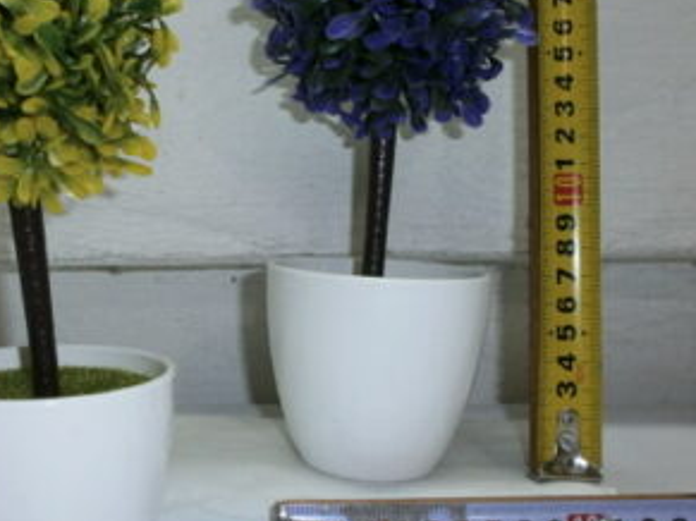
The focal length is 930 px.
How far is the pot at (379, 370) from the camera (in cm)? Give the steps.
Edges: (266, 317), (489, 317)
True size ≈ 7.9 cm
Apparent size = 489 - 266 = 223 px
Depth = focal length * true size / apparent size = 930 * 7.9 / 223 = 32.9 cm
